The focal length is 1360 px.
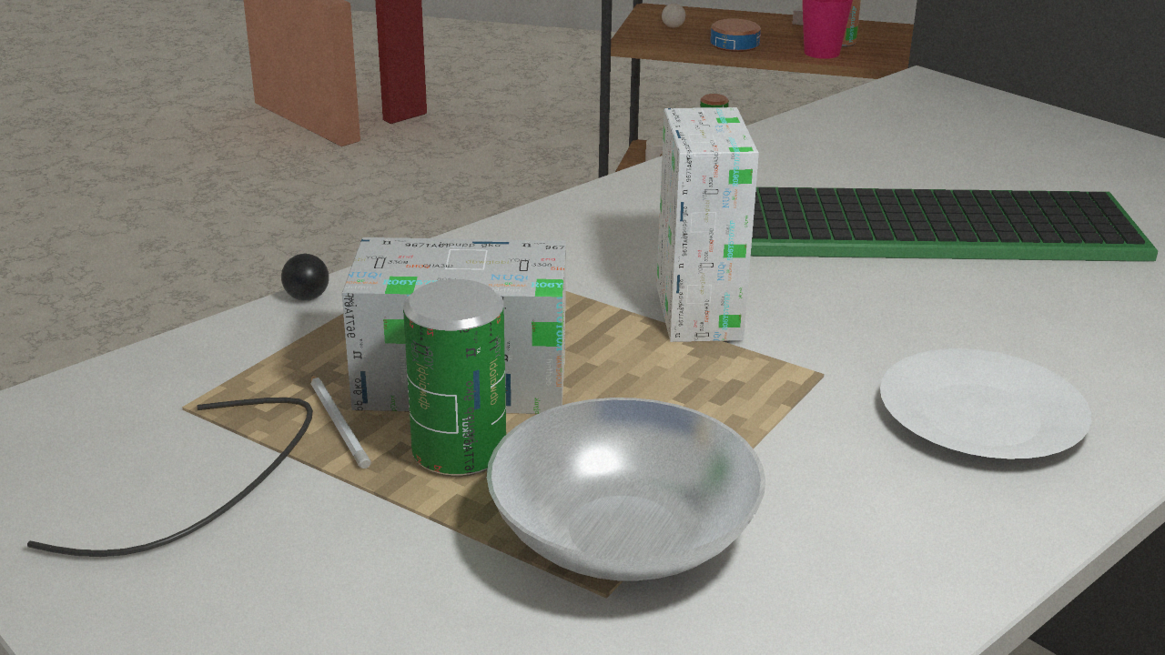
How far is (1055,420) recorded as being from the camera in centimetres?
98.7

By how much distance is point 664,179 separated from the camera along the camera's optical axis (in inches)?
43.35

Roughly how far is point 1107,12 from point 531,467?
3.186 ft

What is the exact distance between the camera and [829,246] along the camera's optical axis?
48.36 inches

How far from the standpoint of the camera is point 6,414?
99.5 centimetres

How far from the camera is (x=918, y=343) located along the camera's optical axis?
110.1cm

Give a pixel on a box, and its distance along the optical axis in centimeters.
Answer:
[705, 223], 104.2 centimeters

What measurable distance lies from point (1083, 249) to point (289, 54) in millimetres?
2616

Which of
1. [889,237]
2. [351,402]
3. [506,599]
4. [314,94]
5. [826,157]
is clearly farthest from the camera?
[314,94]

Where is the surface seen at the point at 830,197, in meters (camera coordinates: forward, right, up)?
(1.310, 0.239, 0.125)

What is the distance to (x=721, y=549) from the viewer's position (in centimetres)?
80.5

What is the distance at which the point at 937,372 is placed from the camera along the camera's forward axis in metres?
1.042

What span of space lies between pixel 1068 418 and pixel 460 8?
364.8cm

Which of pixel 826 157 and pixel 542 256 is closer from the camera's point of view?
pixel 542 256

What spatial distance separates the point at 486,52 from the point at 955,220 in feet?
9.847

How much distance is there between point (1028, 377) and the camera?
1.033 m

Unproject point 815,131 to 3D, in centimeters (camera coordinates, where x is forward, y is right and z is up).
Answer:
(151.0, 25.8, 21.8)

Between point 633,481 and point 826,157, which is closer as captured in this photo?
point 633,481
